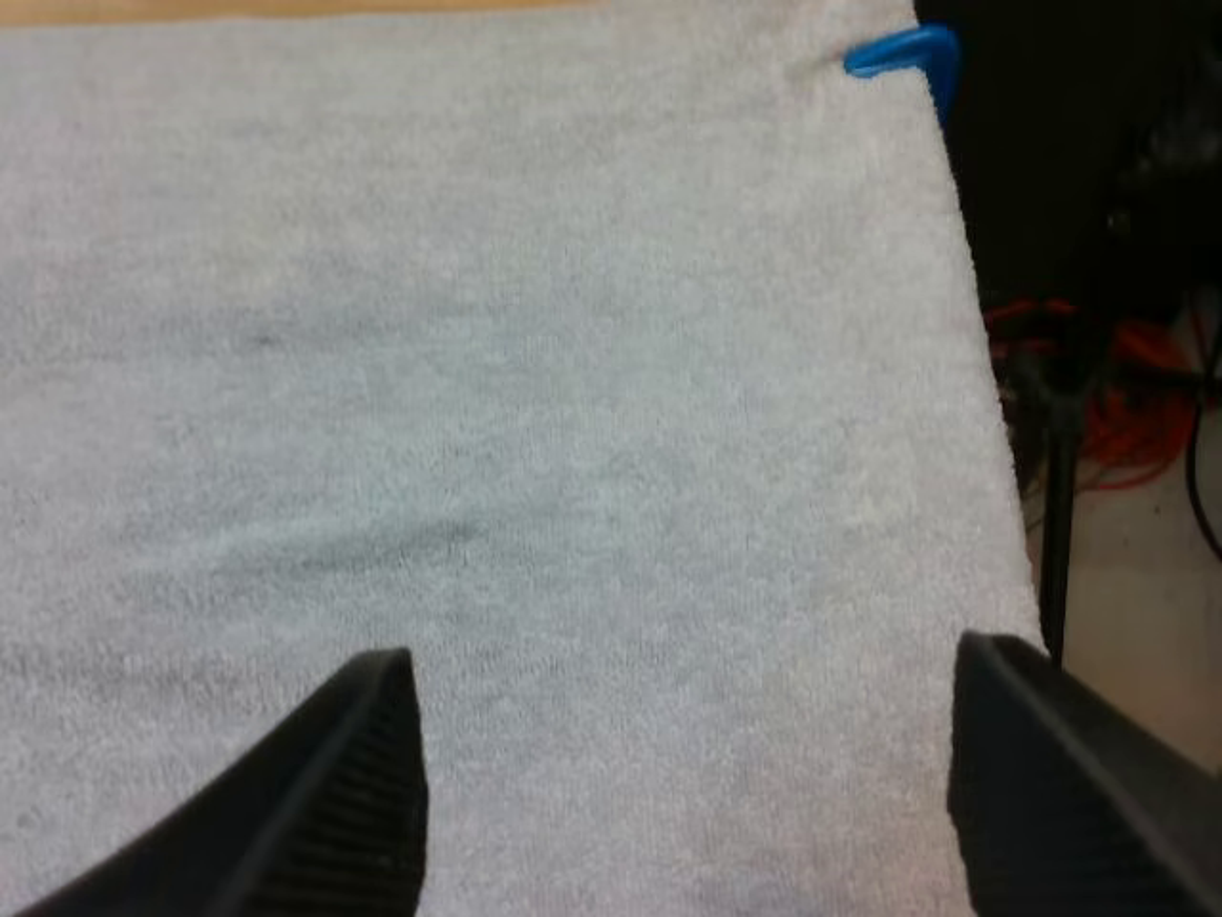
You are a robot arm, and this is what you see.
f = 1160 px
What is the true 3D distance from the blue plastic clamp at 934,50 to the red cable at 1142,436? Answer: 77.7 cm
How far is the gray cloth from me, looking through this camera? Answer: 46.8 cm
